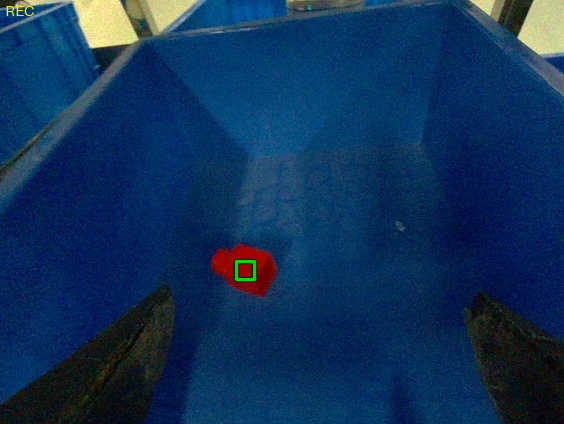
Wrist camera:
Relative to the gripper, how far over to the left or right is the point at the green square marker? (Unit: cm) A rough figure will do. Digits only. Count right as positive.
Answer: -5
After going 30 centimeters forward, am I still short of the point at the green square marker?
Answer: No
